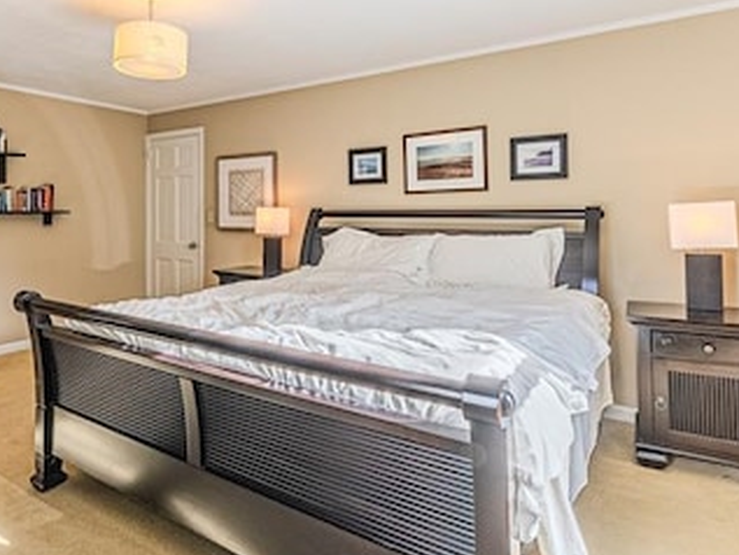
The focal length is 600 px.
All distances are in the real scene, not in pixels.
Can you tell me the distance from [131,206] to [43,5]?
125 inches

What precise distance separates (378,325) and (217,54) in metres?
2.41

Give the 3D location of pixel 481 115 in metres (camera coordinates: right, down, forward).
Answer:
(0.74, -1.15, 4.27)

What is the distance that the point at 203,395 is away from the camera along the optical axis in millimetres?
2024

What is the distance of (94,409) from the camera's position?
2.39 meters

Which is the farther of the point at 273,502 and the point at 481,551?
the point at 273,502

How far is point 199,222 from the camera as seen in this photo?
5708 millimetres

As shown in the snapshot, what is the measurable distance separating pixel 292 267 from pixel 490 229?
5.72 feet

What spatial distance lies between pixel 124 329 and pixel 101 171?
154 inches

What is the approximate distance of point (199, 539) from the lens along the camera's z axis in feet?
7.56

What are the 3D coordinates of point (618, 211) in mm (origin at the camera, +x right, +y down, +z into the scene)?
(1458, -430, 3927)

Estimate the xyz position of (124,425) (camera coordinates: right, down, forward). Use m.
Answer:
(-0.97, 0.58, 2.29)

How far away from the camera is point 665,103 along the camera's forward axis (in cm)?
374

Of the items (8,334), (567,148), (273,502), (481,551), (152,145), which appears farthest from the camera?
(152,145)

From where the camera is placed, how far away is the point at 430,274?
399cm

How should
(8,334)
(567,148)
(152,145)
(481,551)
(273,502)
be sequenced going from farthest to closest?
1. (152,145)
2. (8,334)
3. (567,148)
4. (273,502)
5. (481,551)

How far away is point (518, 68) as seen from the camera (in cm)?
411

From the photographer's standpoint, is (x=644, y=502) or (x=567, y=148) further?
(x=567, y=148)

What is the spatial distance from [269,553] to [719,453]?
2.26 m

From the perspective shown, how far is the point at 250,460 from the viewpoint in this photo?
1953 millimetres

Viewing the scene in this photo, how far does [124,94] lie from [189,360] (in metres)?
3.93

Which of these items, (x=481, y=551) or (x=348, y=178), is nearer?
(x=481, y=551)

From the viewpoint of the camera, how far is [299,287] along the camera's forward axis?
367 cm
